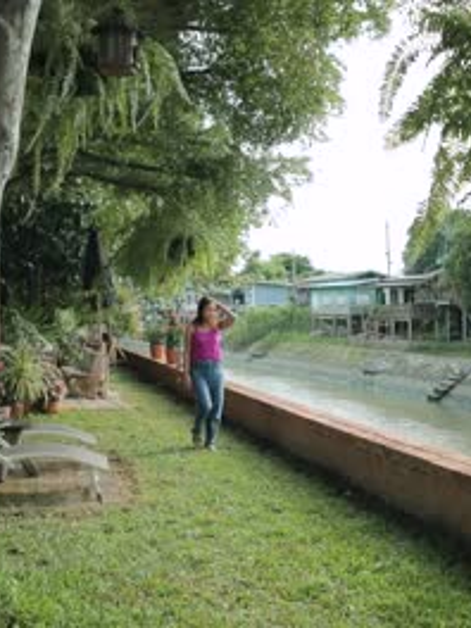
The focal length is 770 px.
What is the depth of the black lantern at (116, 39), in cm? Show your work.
Edge pixels: (117, 8), (118, 77)
Real size ≈ 33.4 cm
Size in the image = sqrt((118 - 117)^2 + (77 - 8)^2) = 69 px
Depth = focal length * real size / size in the image = 770 * 33.4 / 69 = 372.7 cm
